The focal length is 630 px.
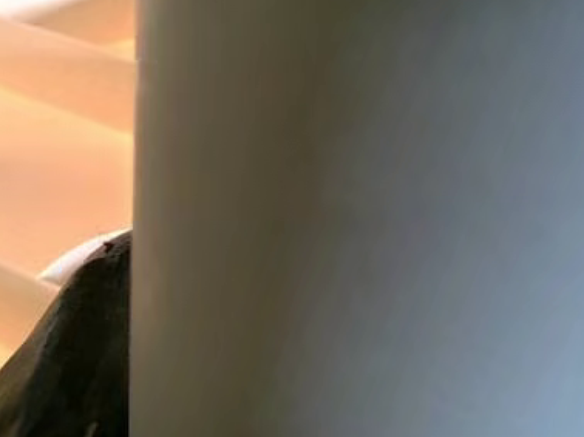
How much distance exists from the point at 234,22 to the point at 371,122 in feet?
0.044

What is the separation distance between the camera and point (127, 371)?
61 mm

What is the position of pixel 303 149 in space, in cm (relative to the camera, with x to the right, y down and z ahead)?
(0.1, -0.6, 5.0)

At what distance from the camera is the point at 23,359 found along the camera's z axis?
0.062 m

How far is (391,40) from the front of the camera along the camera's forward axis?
0.046 m

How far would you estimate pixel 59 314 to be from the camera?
0.213ft

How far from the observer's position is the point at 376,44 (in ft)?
0.153

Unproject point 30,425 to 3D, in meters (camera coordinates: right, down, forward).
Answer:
(-0.024, 0.019, 0.057)

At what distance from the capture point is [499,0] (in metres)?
0.045

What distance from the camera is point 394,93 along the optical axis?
0.048 metres

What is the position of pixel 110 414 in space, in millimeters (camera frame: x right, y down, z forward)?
(-17, 19, 59)

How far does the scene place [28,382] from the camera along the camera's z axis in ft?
0.193

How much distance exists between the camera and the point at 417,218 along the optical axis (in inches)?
2.00

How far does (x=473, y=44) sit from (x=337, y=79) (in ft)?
0.033
